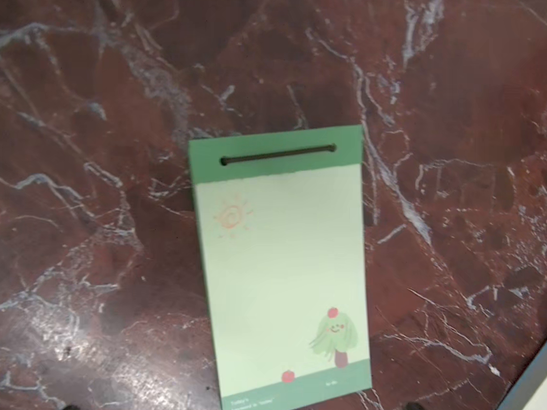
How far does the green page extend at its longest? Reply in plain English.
A ruler laid along the green page would read about 14.1 cm.

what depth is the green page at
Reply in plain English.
The estimated depth of the green page from the camera is 16.8 cm.

